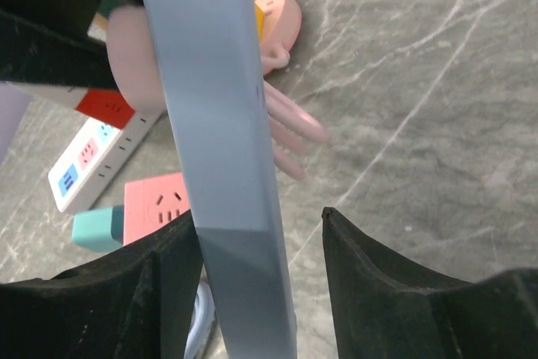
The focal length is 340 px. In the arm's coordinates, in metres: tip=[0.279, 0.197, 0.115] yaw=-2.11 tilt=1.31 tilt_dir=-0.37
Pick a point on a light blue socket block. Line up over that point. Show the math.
Light blue socket block: at (98, 223)
Where the gripper would land: (263, 213)
Gap right in the image ~ -0.164 m
Gap up in the image ~ 0.021 m, after correcting for the viewing angle (in raw pixels, the point is below the landing spot)
Image right, in the arm's axes = (cos(yaw), sin(yaw)) = (cos(-2.11), sin(-2.11)) = (-0.513, -0.858)
Image up, in the arm's axes = (-sin(yaw), cos(yaw)) = (0.858, -0.513)
Move = gap right * image right + gap up * image up = -0.164 * (-0.513, -0.858) + 0.021 * (0.858, -0.513) = (0.102, 0.130) m
New position = tip + move = (0.279, 0.197) + (0.102, 0.130) = (0.381, 0.327) m
Length of the move = sqrt(0.102**2 + 0.130**2) = 0.165 m
Lined up to begin with (within 0.02 m)? 0.165 >= 0.02, so no
